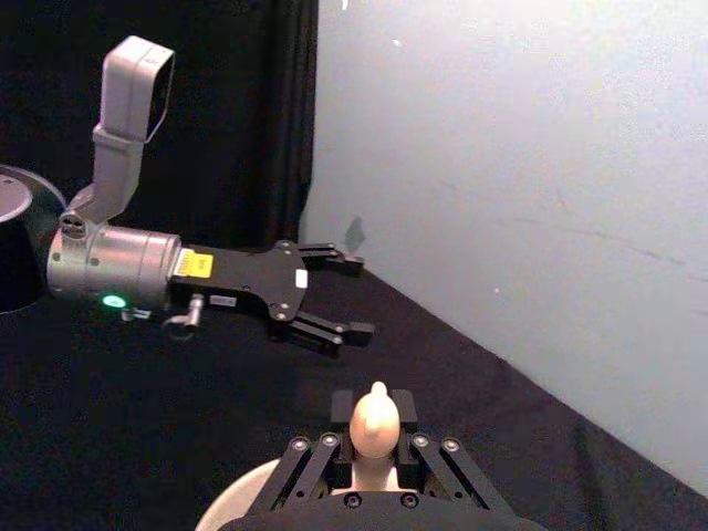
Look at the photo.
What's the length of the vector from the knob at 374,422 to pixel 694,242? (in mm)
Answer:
361 millimetres
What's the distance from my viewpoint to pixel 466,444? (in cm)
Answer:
38.2 centimetres
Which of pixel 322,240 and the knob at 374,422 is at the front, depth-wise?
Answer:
the knob at 374,422
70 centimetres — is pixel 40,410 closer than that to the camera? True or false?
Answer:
true
